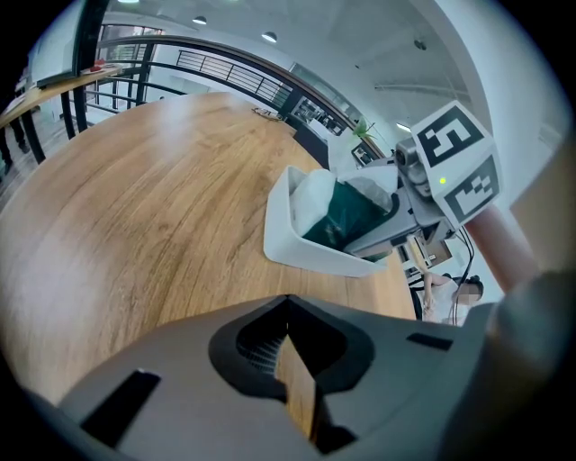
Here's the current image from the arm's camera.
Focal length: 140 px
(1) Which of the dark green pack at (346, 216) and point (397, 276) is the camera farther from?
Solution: Point (397, 276) is deeper.
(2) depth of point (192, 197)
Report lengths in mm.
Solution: I'd say 138 millimetres.
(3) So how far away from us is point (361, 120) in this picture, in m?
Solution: I'd say 0.335 metres.
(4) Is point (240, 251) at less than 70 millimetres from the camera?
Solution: No.
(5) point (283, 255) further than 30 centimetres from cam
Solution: No.
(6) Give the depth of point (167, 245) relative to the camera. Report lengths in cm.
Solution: Close to 10.1 centimetres.
